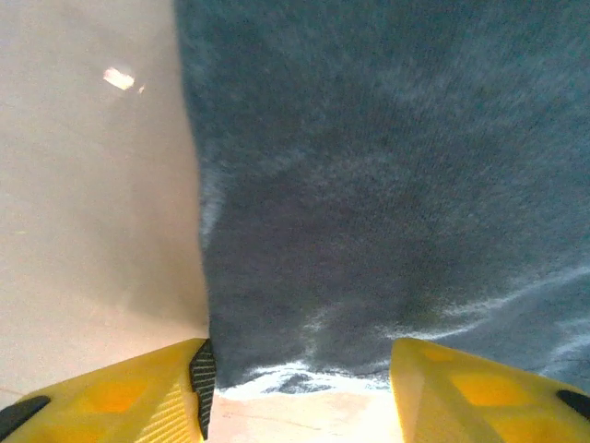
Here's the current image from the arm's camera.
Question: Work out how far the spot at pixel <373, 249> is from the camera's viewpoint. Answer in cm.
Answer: 8.2

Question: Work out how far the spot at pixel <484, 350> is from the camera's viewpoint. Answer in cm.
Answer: 11.1

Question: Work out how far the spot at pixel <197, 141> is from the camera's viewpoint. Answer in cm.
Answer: 6.4

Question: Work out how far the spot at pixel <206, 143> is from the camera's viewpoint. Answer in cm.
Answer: 6.4

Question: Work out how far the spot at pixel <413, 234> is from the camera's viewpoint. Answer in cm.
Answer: 7.9

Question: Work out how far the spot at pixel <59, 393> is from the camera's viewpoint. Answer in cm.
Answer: 6.5

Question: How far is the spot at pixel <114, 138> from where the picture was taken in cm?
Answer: 6.4

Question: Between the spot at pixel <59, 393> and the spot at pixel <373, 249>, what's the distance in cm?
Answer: 6.7

